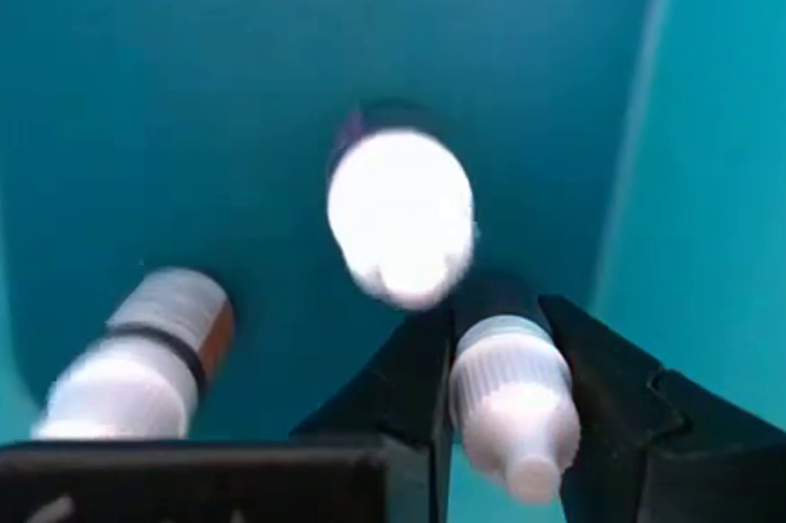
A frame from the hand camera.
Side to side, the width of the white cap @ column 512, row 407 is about 14 millimetres.
